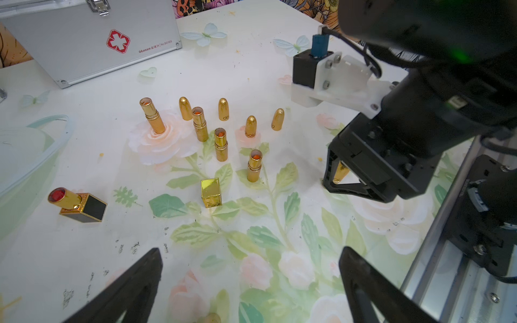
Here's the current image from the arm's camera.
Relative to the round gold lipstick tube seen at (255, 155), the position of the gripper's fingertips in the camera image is lower.
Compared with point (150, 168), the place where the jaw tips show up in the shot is lower.
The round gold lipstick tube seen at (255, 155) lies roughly 15.2cm from the fingertips.
